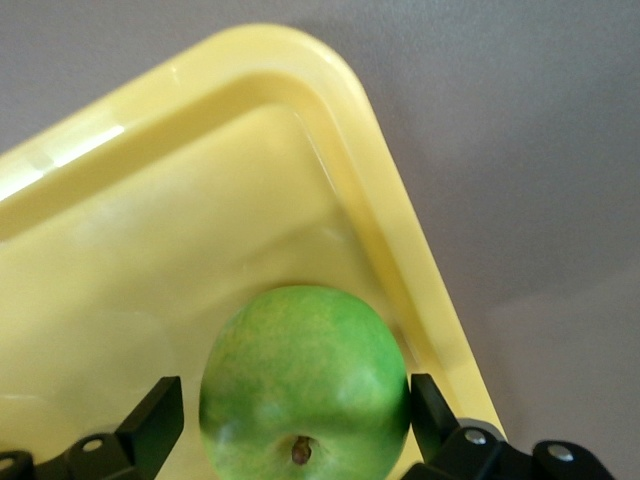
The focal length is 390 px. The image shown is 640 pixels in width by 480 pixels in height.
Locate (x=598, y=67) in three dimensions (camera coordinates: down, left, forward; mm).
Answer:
(-71, -113, 156)

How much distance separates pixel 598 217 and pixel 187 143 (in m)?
0.19

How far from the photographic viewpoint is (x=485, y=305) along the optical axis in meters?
0.20

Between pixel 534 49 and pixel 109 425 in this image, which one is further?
pixel 109 425

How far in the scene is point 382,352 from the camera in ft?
0.47

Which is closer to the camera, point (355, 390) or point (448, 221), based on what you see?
point (355, 390)

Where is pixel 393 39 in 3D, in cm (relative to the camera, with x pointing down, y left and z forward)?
(-7.9, -2.8, 15.1)

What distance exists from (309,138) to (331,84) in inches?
1.19

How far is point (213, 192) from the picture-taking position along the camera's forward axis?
0.546 feet

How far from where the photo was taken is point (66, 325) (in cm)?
18.8

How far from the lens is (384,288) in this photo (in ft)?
0.59

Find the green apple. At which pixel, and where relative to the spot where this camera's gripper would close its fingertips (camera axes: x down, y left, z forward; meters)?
[305, 374], offset (-0.015, -0.005, -0.035)

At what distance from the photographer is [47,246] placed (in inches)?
6.80

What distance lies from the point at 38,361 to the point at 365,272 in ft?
0.56

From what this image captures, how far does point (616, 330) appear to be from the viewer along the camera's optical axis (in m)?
0.20

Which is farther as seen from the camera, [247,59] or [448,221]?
[448,221]

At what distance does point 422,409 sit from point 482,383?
60 millimetres

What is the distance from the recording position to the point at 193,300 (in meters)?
0.19
